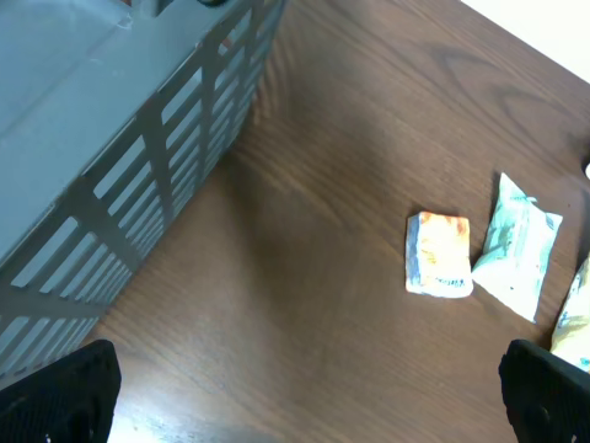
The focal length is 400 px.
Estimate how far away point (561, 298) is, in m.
0.409
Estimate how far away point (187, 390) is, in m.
0.311
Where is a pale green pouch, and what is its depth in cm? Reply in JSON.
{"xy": [509, 270], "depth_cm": 36.3}
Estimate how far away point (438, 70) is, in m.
0.458
